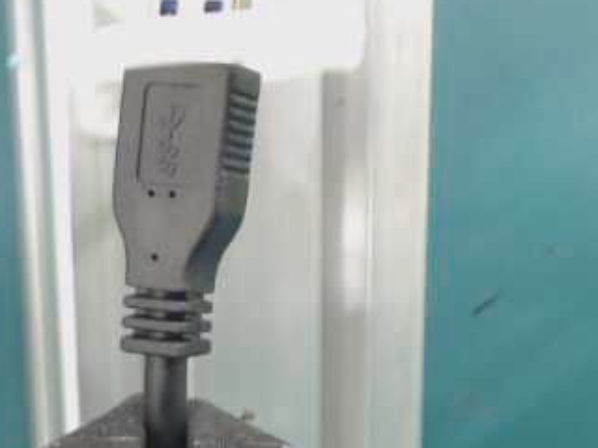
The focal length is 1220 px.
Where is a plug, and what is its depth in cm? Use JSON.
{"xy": [187, 116], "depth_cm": 12.7}
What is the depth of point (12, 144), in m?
0.20
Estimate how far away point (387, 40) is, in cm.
18.2
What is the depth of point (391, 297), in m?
0.19
